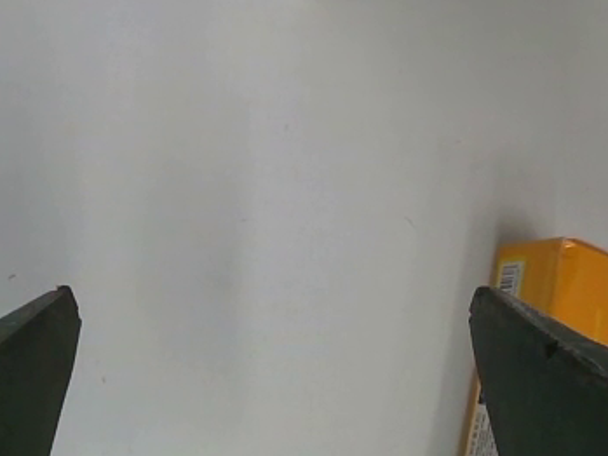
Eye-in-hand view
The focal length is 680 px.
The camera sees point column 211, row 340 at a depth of 300 millimeters.
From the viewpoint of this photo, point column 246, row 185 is 316 millimeters away.
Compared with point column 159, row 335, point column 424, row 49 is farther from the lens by 76 millimeters.
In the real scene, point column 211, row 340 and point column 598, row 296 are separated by 185 millimeters, point to point.
